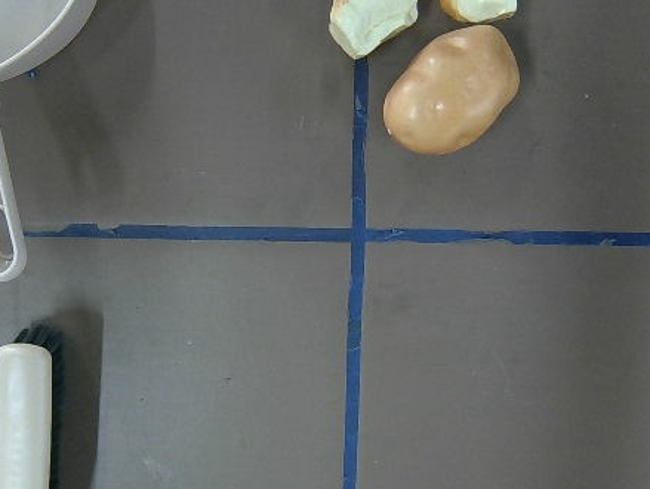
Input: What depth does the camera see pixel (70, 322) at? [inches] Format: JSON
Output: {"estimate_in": 19.7}
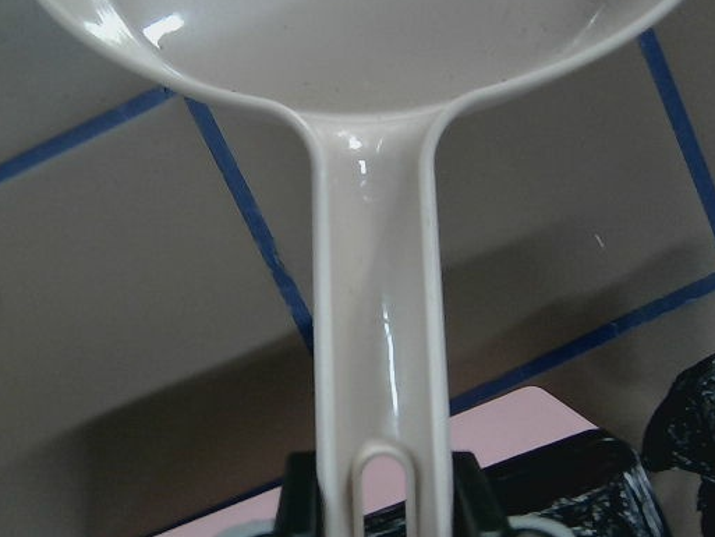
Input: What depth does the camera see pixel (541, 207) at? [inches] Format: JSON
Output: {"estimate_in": 14.4}
